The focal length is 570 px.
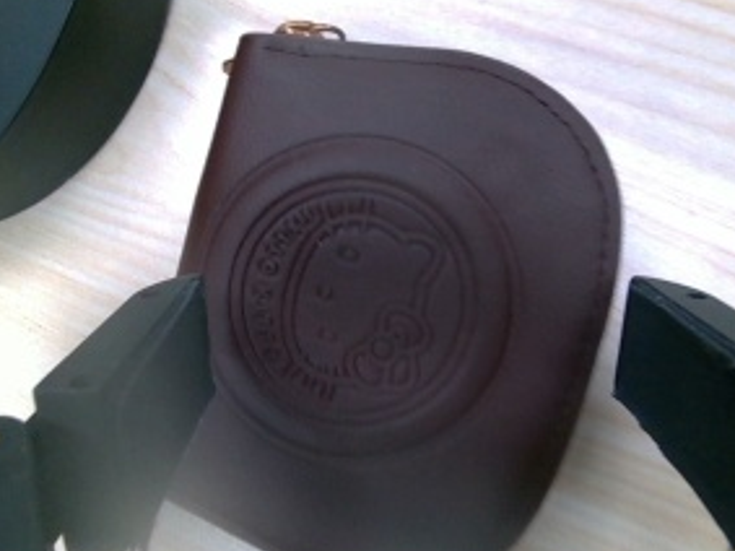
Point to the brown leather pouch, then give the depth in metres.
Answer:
(424, 339), 0.108 metres

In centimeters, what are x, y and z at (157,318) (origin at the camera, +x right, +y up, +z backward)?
(-3.0, -0.6, -8.1)

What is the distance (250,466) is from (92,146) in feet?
0.301

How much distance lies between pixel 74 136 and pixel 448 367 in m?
0.105

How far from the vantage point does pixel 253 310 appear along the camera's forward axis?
11.2 cm

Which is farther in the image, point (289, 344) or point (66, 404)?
point (289, 344)

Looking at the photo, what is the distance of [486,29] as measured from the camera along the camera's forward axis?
131 mm

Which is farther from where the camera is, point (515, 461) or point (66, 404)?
point (515, 461)

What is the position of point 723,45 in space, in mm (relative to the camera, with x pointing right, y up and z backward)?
(78, 50, -123)

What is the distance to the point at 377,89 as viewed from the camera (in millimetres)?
107

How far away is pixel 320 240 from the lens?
0.360ft

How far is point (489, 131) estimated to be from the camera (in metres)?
0.104

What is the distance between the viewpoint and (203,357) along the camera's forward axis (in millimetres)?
109

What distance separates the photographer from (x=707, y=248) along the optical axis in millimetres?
125

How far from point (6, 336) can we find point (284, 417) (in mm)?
94

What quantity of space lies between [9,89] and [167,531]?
126mm

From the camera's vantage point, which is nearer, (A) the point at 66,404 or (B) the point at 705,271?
(A) the point at 66,404

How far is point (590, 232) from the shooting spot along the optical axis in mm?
103

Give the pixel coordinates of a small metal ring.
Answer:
(315, 29)
